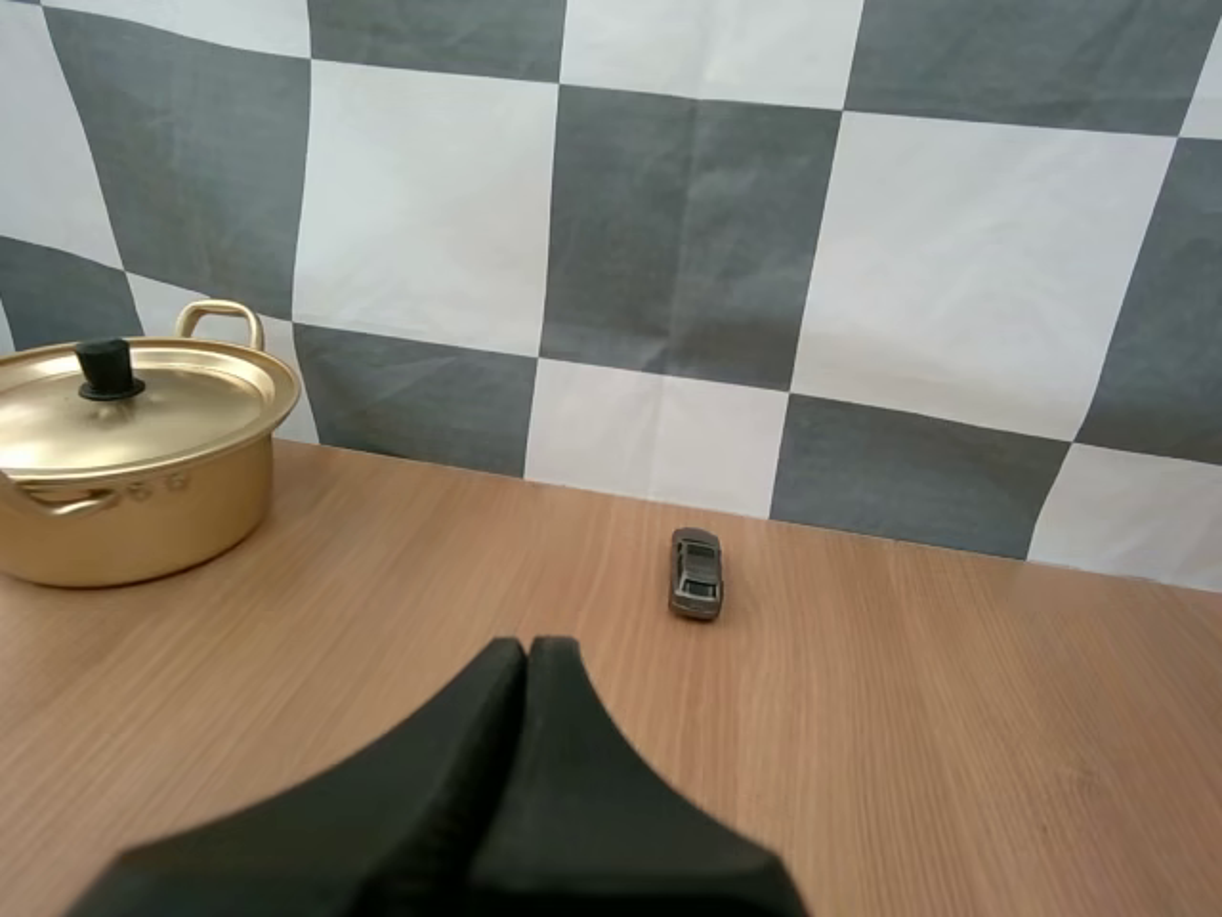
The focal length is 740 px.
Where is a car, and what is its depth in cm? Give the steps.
Location: (695, 574)
Endpoints: (673, 575), (722, 575)
Apparent size = 722 − 673 = 49 px
Real size ≈ 2.5 cm
Depth = focal length × real size ÷ apparent size = 740 × 2.5 ÷ 49 = 37.8 cm
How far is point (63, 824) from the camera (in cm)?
24.2
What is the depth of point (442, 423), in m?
0.478
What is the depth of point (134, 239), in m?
0.497
